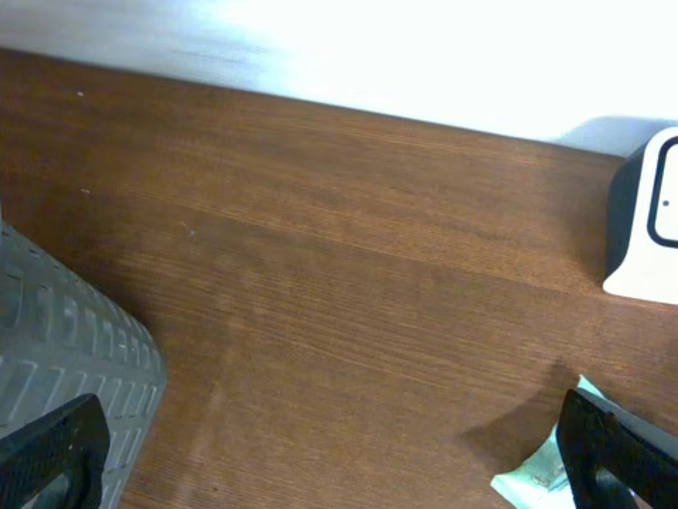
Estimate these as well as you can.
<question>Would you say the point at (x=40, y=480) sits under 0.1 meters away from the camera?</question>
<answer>Yes.</answer>
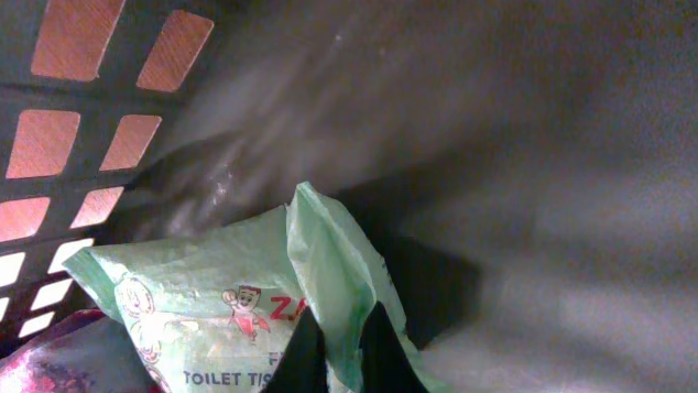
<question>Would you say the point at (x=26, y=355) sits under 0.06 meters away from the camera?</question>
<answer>No.</answer>
